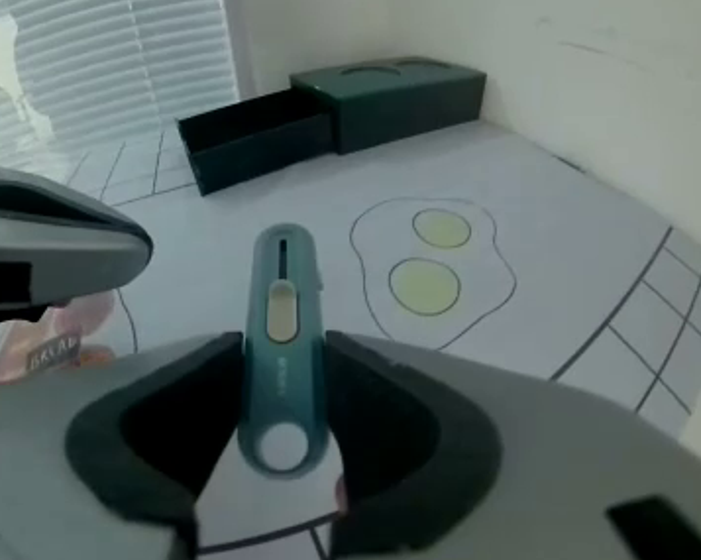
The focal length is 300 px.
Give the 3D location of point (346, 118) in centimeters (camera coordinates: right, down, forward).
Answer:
(0.1, -16.3, 27.6)

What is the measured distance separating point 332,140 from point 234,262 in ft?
0.597

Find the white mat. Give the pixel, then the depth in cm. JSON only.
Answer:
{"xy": [523, 323], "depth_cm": 18.1}

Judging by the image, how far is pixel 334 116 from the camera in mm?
277

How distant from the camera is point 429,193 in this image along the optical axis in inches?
10.30

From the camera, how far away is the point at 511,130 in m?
0.349

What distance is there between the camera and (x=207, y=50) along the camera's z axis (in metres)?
0.345

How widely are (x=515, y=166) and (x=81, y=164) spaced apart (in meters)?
0.584

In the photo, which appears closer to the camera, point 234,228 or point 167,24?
point 234,228

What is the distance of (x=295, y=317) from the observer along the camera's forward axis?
125 mm

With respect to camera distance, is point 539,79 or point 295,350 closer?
point 295,350

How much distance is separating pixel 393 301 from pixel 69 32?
1.884ft

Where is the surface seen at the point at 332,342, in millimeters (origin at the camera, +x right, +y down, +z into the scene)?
(-6, 24, 116)

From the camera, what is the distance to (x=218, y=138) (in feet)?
1.059

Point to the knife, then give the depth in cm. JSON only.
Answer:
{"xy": [279, 331], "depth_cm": 12.2}

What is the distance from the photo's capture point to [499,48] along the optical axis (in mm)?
297

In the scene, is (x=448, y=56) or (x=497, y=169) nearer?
(x=497, y=169)

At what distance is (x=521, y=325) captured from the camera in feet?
0.591

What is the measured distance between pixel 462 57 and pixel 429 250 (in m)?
0.334
